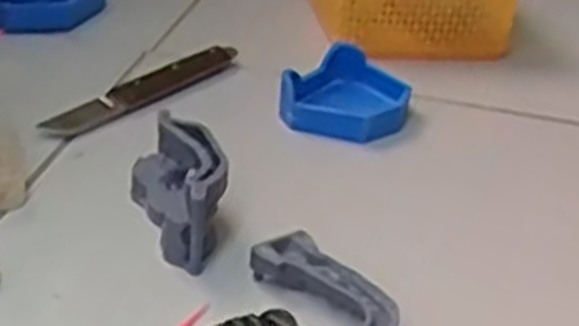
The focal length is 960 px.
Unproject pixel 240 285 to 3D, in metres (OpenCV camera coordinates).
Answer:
(-0.021, 0.052, 0.423)

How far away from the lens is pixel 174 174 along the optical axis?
18.15 inches

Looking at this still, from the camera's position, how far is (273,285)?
417 millimetres

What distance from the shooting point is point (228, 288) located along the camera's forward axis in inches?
16.53

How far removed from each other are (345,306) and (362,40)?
277mm

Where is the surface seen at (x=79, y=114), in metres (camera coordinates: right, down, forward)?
(-0.112, -0.026, 0.527)

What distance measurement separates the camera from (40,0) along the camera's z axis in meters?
0.613

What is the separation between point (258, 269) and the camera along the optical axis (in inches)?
16.35

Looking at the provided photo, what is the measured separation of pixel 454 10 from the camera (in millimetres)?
634

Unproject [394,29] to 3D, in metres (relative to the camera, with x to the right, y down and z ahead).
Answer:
(0.070, -0.089, 0.635)

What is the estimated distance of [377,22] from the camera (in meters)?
0.630

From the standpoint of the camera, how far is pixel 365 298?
1.297 feet

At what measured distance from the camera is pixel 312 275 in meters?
0.408
